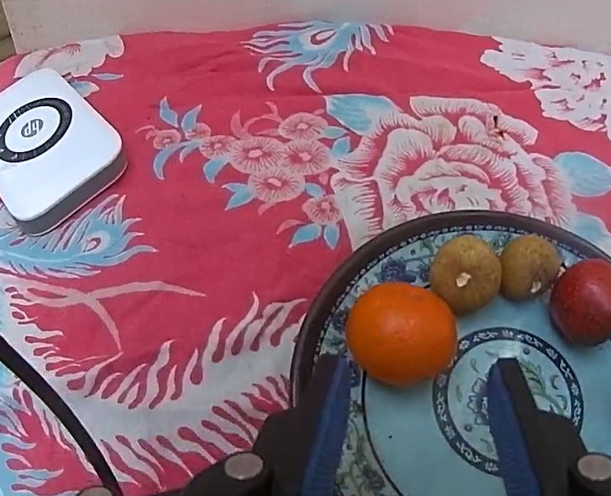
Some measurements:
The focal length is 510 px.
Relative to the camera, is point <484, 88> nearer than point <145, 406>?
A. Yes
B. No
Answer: B
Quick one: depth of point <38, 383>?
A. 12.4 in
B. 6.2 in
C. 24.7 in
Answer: B
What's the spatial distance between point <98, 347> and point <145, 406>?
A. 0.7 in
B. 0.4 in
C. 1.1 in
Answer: C
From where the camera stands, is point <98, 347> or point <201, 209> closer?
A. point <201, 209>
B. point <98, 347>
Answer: B
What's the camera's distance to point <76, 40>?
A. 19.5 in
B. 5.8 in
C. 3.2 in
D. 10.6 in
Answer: D
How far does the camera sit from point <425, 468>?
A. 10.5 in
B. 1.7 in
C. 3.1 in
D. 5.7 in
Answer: D
